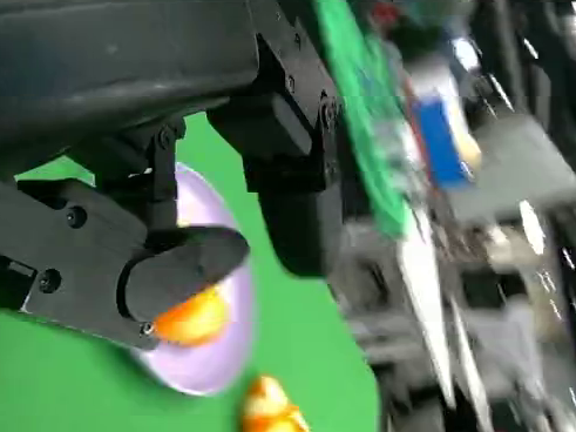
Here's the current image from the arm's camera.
what's the gap in depth from the plate at (232, 338) to the spot at (449, 420)
[inches] -> Estimated 102.8 in.
The spot at (224, 179) is further than the spot at (265, 405) by how much? [inches] -> Just about 3.5 in.
Determine whether the spot at (445, 179) is positioned at a distance of less than 20 in from the camera. -> No.
what depth is the spot at (424, 305) at
[inches] -> 57.7 in or so.
Which is at a greater distance from the camera, the spot at (310, 350) or the spot at (385, 318)? -> The spot at (385, 318) is further away.
How far is the plate at (232, 338) to the spot at (445, 179)? [inches] -> ~39.9 in
